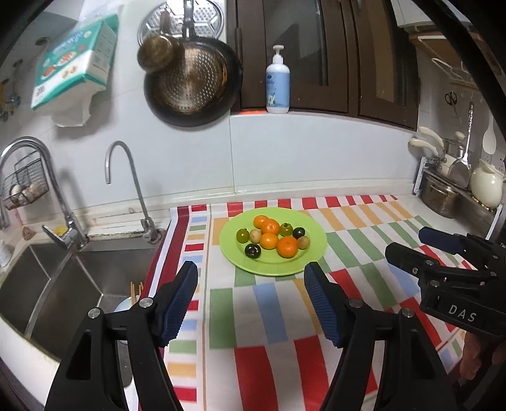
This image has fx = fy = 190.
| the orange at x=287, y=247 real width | 4 cm |
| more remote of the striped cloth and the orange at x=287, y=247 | the orange |
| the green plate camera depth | 33 cm |
